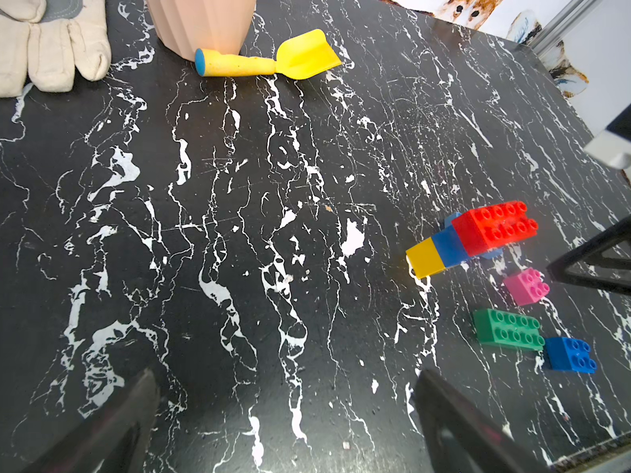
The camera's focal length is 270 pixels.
**gripper has to go left to reach the half-built spoon near (468, 240)? Answer yes or no.**
no

**Distance from the jaw tips to the half-built spoon near (468, 240) along the approach axis? Don't use digits.**
thirteen centimetres

